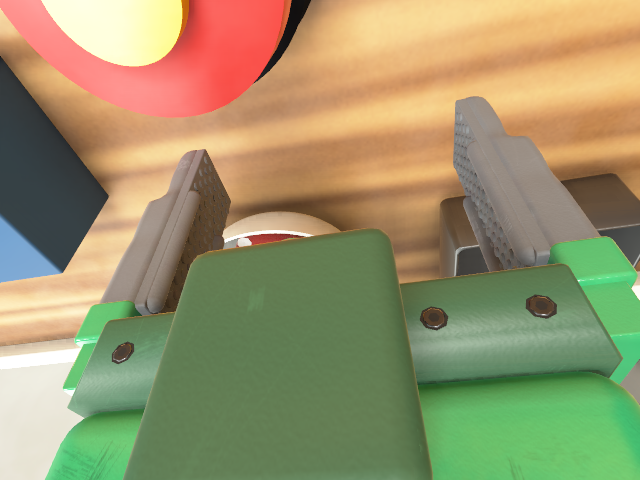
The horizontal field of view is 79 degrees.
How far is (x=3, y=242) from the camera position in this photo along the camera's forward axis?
23.0 cm

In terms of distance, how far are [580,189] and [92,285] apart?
442mm

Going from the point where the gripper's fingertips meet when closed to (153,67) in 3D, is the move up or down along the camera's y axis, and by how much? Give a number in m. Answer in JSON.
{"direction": "up", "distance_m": 0.026}

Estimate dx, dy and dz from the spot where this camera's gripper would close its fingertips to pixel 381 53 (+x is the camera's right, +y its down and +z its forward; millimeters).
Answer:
(32, -77, 73)

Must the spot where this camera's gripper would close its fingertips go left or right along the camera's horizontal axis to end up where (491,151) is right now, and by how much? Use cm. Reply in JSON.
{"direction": "right", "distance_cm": 4.6}

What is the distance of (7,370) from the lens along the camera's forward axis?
6.664 ft

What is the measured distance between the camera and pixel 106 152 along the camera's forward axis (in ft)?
0.91

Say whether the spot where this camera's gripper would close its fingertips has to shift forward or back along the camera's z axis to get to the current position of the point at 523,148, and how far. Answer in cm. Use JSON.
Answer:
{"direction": "back", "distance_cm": 4.5}

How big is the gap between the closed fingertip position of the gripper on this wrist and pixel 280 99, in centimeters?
11.4

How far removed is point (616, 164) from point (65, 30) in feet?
1.11

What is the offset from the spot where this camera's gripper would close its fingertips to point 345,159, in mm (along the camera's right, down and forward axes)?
(14, -25, 126)

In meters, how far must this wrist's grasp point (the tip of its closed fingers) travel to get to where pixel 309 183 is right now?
0.14

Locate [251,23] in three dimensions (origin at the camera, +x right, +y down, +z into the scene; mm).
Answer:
(-23, -72, 128)

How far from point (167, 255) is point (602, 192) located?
297 mm

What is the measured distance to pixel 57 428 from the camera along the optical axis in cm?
173.5

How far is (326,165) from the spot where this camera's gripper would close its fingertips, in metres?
0.13

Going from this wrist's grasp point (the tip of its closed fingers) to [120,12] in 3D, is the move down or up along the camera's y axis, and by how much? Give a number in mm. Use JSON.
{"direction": "up", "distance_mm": 30}

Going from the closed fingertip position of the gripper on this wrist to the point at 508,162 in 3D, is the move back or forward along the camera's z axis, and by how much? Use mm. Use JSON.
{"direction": "back", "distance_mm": 48}

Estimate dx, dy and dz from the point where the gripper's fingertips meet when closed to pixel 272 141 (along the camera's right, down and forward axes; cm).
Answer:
(-3.8, -3.5, 11.6)

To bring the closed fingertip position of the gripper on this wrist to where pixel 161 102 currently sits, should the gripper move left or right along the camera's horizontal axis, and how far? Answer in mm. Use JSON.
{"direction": "left", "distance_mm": 65}
